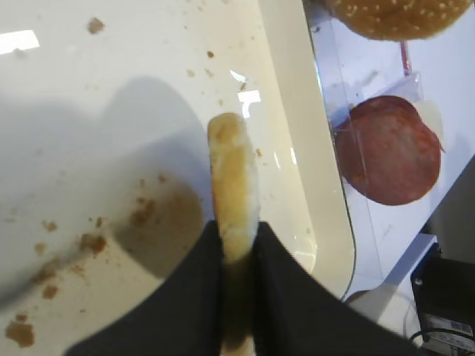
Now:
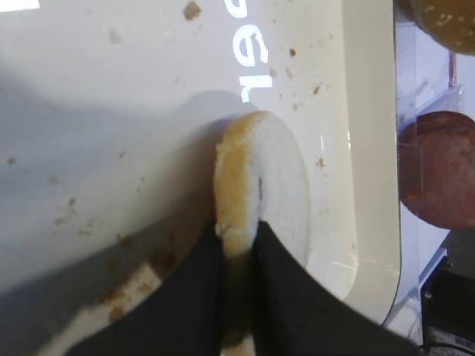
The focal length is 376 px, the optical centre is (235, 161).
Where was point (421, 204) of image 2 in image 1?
[367, 184]
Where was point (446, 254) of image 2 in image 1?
[436, 240]
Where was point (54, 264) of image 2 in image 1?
out of view
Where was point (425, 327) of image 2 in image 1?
[420, 314]
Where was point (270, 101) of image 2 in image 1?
[192, 99]
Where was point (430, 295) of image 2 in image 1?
[421, 282]
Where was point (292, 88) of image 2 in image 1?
[215, 86]
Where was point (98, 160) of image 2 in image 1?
[15, 157]
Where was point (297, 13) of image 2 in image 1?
[211, 20]
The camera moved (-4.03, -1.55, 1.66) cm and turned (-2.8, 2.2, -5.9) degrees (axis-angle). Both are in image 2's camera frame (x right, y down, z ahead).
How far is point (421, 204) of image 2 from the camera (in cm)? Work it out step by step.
In image 1: (367, 184)
Lens distortion: small
With the camera's turn undone = (367, 184) rotated by (2.8, -2.2, 5.9) degrees = (349, 178)
Parallax in x = 349 − 421 = -72 px
Pixels from centre = 349 − 235 = 114 px
Depth = (focal length × move right − pixels from centre × move ahead) / parallax = (376 × (-4.03) − 114 × 1.66) / (-72) = (-1515.28 − 189.24) / (-72) = -1704.52 / (-72) = 23.7 cm
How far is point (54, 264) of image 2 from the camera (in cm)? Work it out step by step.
In image 1: out of view, so can't triangulate
Depth by eye ≈ 10.8 cm
